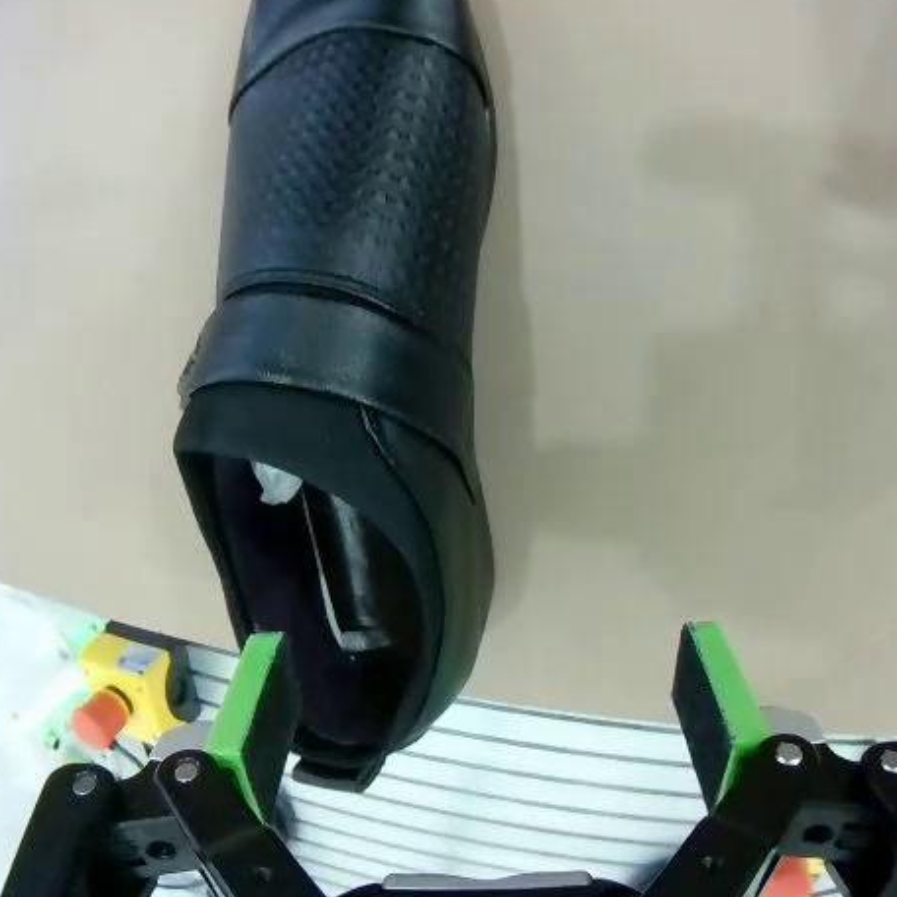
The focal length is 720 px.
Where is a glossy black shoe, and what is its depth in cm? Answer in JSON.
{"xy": [360, 270], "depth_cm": 16.4}
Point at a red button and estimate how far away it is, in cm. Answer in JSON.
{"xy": [99, 720], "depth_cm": 45.3}
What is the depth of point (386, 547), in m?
0.189
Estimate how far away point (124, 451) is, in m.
0.291
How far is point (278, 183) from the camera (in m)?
0.172
